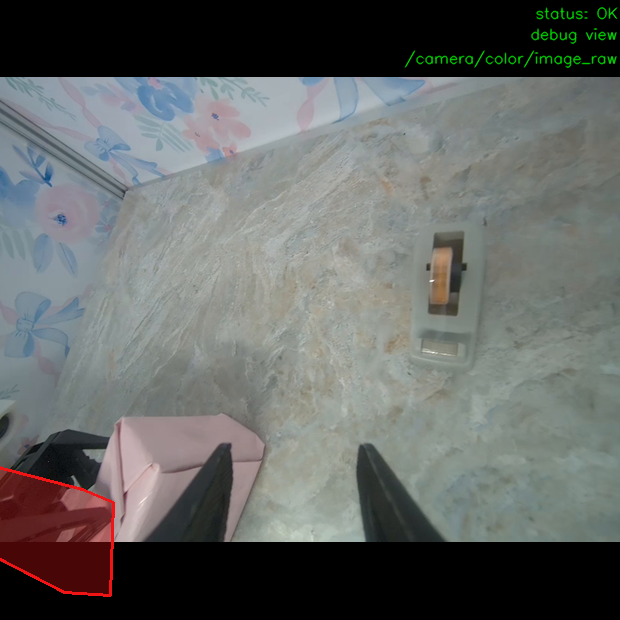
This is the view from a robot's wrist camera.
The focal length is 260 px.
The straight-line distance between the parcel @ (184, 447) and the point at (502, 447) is 27.3 cm.
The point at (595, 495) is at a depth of 19.4 cm.
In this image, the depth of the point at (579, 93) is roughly 26.6 cm.
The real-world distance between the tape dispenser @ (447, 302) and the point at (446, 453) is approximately 12.4 cm.
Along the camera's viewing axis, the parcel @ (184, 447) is 23.5 cm out.
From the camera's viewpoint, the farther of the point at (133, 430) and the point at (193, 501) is the point at (133, 430).
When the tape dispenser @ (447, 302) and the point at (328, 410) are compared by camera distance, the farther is the point at (328, 410).
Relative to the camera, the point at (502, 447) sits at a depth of 22.0 cm.
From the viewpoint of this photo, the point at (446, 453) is 23.5 cm away.
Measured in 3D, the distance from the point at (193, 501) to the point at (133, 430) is 21.7 cm.
